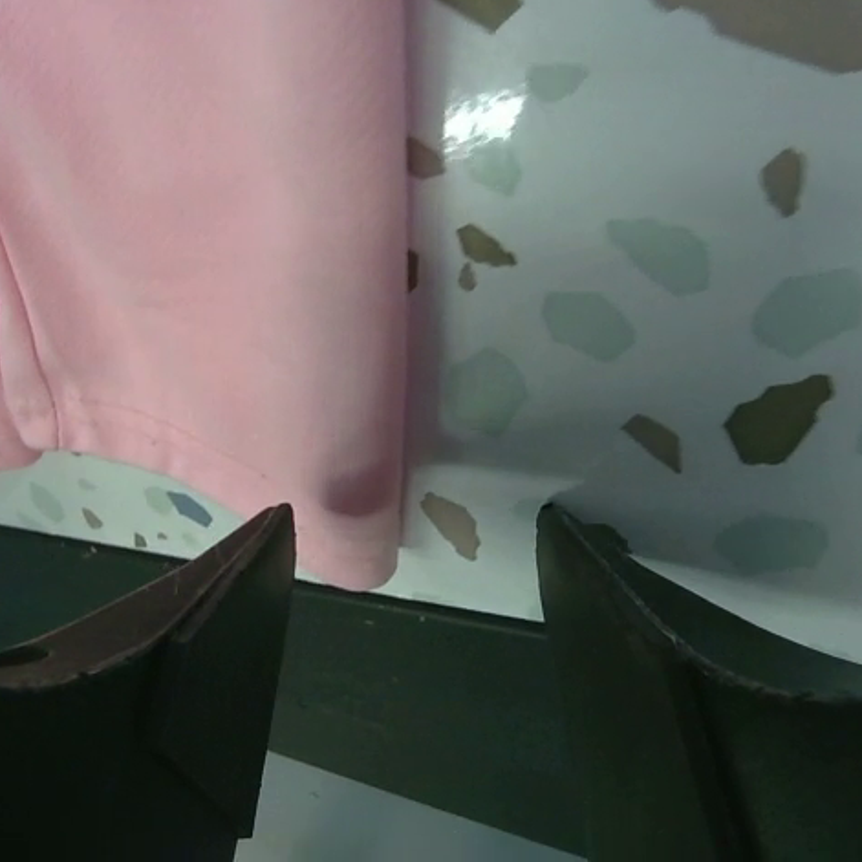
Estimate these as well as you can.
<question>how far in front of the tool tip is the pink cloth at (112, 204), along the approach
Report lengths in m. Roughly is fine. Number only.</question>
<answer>0.04</answer>
